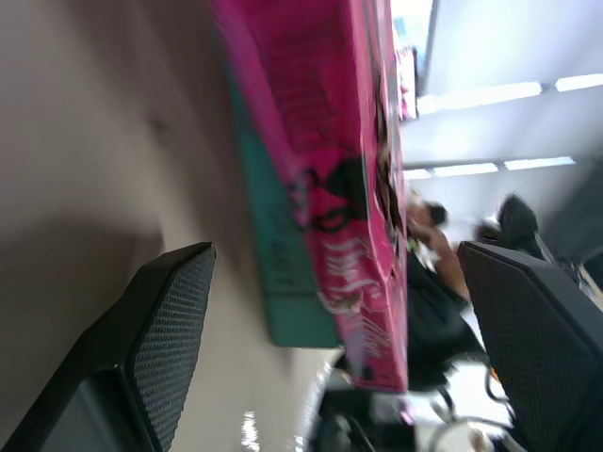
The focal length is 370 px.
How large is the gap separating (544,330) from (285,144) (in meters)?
0.07

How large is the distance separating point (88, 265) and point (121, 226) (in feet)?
0.04

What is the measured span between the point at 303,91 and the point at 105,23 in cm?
4.4

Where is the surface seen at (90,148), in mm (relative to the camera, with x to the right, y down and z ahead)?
(-41, -15, 72)

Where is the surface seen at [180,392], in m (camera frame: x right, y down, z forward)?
(-0.024, 0.034, 0.075)

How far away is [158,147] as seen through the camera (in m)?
0.09

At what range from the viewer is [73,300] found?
6.7cm

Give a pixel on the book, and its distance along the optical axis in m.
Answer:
(324, 141), 0.094 m

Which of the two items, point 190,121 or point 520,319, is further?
point 190,121

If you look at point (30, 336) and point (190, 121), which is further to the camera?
point (190, 121)

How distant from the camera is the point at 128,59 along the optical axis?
83 mm

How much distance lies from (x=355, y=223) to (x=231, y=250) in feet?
0.15

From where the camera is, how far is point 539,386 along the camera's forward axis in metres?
0.07

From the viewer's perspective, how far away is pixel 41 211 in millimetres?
62

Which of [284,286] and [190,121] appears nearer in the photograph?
[190,121]

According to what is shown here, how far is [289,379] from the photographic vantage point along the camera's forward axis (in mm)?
194

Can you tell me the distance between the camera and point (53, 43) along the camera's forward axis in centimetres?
6.5

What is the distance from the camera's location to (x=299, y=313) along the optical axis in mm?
162
